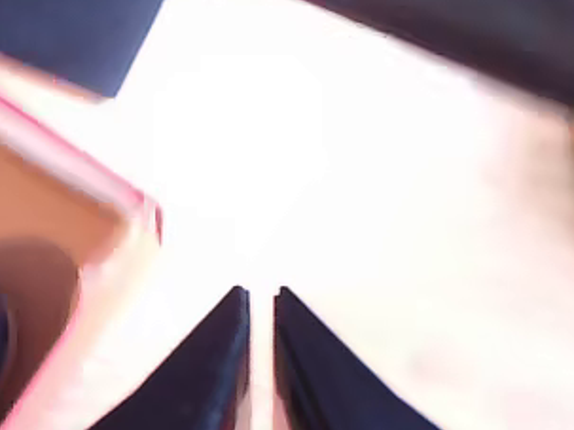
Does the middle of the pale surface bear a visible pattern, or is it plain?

It is plain.

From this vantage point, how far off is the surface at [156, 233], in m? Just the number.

0.311

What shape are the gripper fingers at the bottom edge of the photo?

The gripper fingers taper to narrow tips.

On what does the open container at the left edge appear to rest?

On the pale, bright surface.

